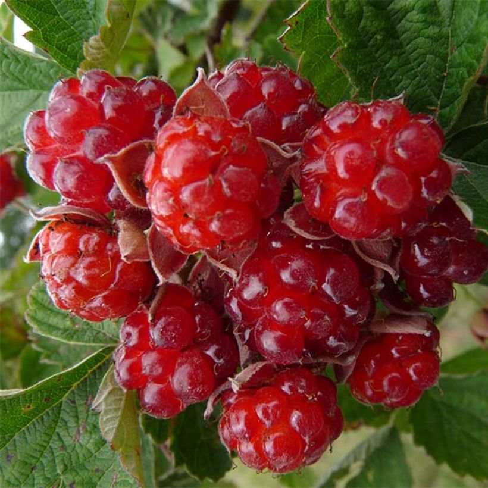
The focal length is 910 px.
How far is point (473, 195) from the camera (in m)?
0.093
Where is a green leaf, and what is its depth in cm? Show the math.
Location: (120, 423)
Edge pixels: (108, 368), (140, 482)
Size in pixels = √((140 − 108)² + (482 − 368)²) = 118 px
True size ≈ 1.4 cm
Distance from the camera = focal length × true size / size in pixels = 910 × 1.4 / 118 = 10.8 cm
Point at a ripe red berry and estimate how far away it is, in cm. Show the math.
Location: (91, 131)
Edge pixels: (37, 181), (152, 77)
Size in pixels = √((152 − 37)² + (181 − 77)²) = 155 px
True size ≈ 1.6 cm
Distance from the camera = focal length × true size / size in pixels = 910 × 1.6 / 155 = 9.4 cm
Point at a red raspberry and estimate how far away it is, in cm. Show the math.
Location: (372, 169)
Edge pixels: (300, 185), (438, 153)
Size in pixels = √((438 − 300)² + (185 − 153)²) = 142 px
True size ≈ 1.3 cm
Distance from the camera = focal length × true size / size in pixels = 910 × 1.3 / 142 = 8.3 cm
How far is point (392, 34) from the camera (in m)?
0.096
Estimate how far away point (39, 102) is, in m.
0.124
